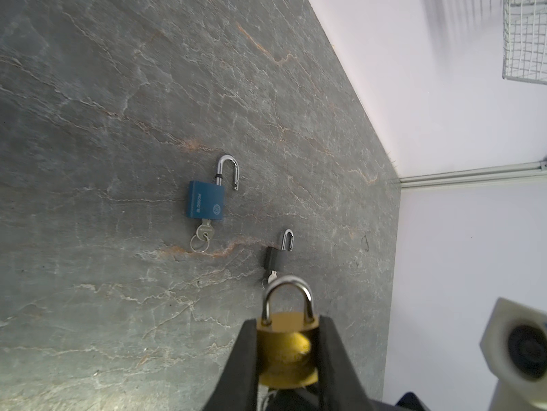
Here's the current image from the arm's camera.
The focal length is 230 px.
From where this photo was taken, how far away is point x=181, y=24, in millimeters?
240
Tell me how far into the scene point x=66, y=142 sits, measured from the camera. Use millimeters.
175
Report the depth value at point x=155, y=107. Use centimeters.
21.9
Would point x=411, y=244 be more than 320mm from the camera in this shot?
Yes
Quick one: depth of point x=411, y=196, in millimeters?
795
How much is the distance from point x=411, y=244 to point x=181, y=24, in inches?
31.1
